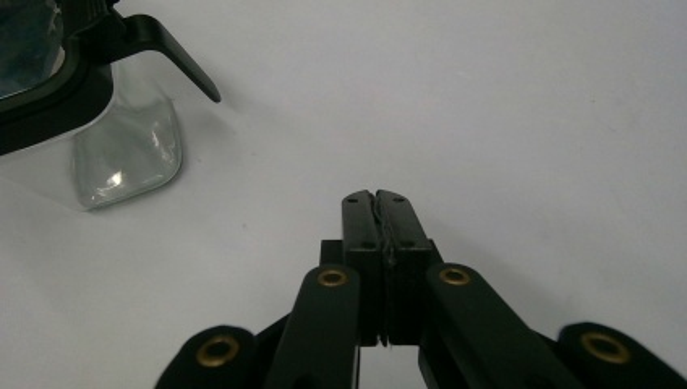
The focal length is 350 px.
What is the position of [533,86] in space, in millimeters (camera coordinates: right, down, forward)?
(117, -66, 215)

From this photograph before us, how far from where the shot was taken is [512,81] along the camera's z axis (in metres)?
0.217

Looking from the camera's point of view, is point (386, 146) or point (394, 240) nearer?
point (394, 240)

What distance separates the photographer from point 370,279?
3.08 inches

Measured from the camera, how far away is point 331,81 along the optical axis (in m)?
0.228

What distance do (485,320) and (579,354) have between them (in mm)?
14

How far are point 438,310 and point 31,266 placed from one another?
23.5 cm

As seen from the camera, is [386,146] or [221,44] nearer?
[386,146]

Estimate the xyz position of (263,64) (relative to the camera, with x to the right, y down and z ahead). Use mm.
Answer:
(-54, -88, 238)

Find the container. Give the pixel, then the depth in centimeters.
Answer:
(125,149), 22.0 centimeters

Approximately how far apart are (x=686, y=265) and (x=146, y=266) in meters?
0.275

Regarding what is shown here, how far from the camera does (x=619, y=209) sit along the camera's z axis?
0.599ft

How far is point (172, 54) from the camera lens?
0.551 ft

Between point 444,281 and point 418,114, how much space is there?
0.161m

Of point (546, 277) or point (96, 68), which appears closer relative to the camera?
point (96, 68)

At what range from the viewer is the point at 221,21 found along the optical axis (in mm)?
257

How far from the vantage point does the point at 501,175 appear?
195 millimetres

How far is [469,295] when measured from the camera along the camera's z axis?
0.064m
